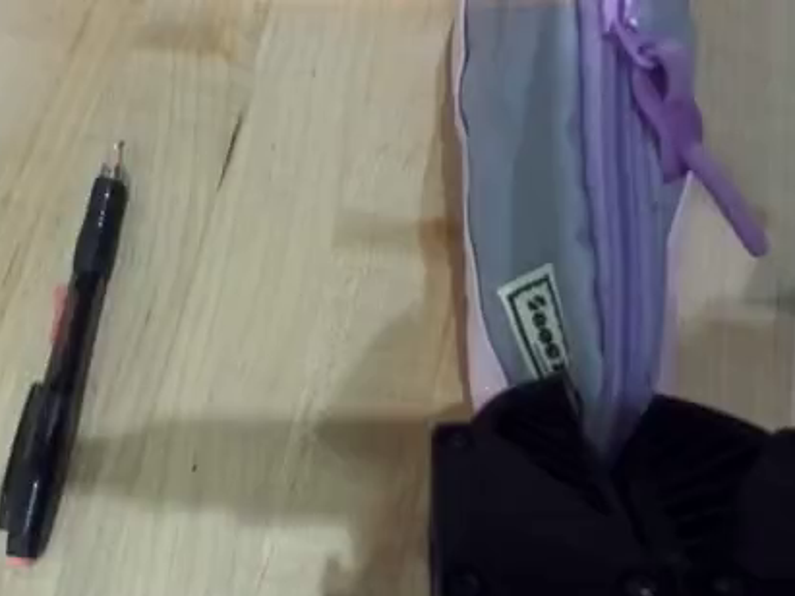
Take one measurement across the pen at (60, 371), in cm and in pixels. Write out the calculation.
Physical span ≈ 14.8 cm
Edges: (13, 561), (118, 141)
Span in the image = sqrt((118 - 13)^2 + (561 - 141)^2) = 433 px
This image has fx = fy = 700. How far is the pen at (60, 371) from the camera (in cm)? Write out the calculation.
Depth = focal length * physical span / span in the image = 700 * 14.8 / 433 = 23.9 cm
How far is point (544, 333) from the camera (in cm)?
18.3
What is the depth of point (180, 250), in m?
0.25
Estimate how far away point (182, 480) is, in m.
0.23
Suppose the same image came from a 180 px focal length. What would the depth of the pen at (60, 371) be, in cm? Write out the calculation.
Depth = focal length * physical span / span in the image = 180 * 14.8 / 433 = 6.2 cm
